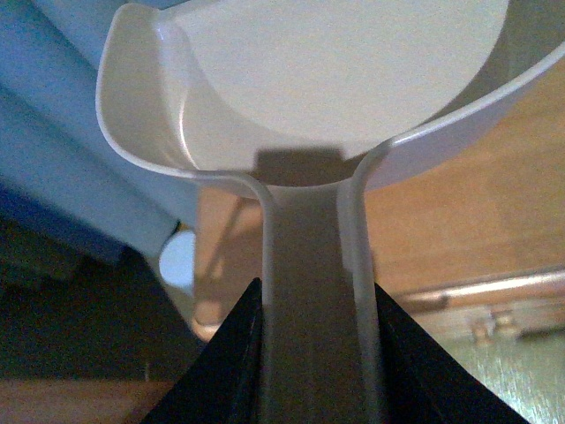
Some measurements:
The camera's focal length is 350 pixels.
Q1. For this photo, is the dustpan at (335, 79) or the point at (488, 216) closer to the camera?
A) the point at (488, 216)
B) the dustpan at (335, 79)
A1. B

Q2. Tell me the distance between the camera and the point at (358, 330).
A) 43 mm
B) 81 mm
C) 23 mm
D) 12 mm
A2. B

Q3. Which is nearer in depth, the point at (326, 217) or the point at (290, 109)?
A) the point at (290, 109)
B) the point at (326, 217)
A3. B

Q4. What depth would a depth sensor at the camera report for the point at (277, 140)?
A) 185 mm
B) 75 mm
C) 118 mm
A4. A

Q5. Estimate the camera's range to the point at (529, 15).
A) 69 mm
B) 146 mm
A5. B

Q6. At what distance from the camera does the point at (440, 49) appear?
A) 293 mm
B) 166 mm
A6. B

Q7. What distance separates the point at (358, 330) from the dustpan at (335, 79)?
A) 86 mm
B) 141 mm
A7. B

